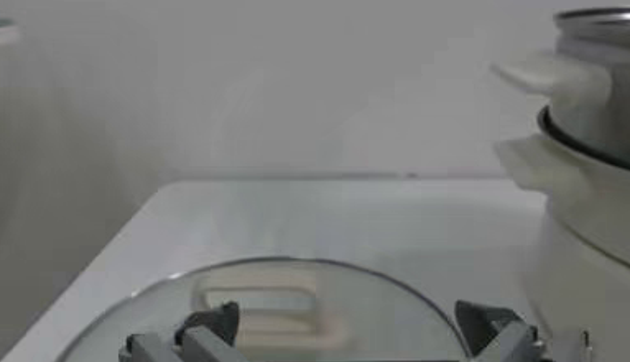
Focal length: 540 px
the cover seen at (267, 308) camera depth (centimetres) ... 35
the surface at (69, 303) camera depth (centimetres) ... 45
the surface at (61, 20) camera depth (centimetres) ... 66
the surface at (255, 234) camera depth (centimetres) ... 56
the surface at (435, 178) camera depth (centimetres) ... 70
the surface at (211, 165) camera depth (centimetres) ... 72
